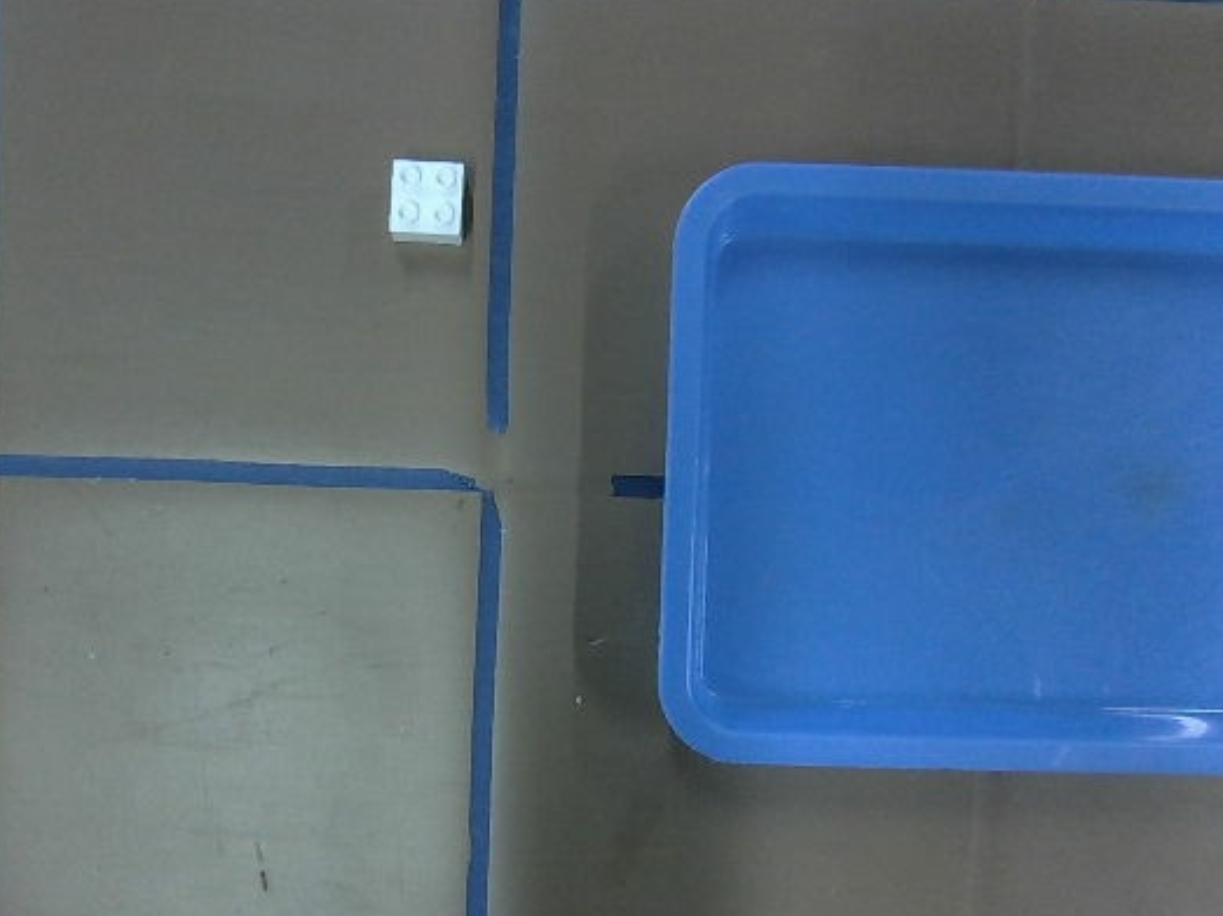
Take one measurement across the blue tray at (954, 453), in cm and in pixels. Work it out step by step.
Real span ≈ 26.4 cm
Edge pixels: (950, 767), (965, 172)
Apparent span = √((965 − 950)² + (767 − 172)²) = 595 px
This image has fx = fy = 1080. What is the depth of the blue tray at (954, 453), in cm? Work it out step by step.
Distance = focal length × real span / apparent span = 1080 × 26.4 / 595 = 47.9 cm
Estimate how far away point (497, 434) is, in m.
0.51
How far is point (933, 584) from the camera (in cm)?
51.4
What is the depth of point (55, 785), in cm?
52.2
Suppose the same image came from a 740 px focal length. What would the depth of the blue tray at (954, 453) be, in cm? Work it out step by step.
Distance = focal length × real span / apparent span = 740 × 26.4 / 595 = 32.8 cm
